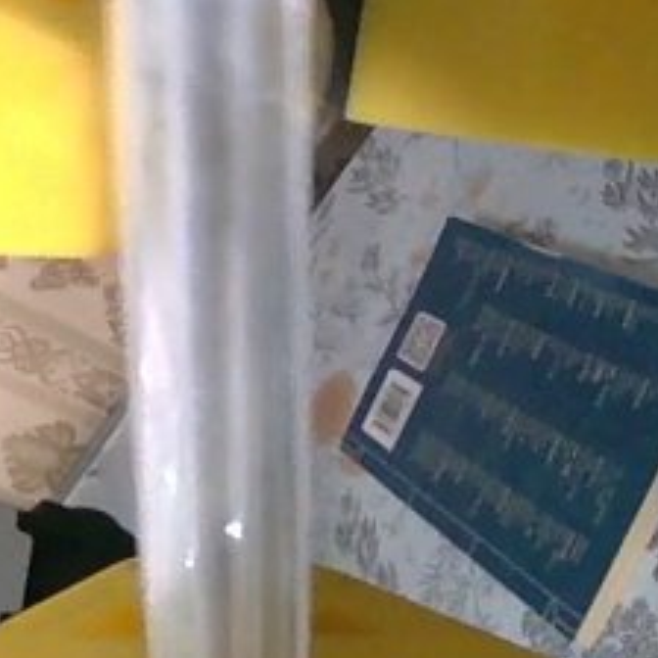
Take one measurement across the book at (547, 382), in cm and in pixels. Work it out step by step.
Real span ≈ 12.5 cm
Endpoints: (464, 549), (604, 270)
Span in the image = √((604 − 464)² + (549 − 270)²) = 312 px
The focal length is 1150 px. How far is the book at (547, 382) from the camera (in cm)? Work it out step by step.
Distance = focal length × real span / span in the image = 1150 × 12.5 / 312 = 46.1 cm
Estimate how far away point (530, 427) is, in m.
0.458
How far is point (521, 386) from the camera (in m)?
0.473
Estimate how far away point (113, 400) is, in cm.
83.4
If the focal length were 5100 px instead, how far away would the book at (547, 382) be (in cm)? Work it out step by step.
Distance = focal length × real span / span in the image = 5100 × 12.5 / 312 = 204.3 cm
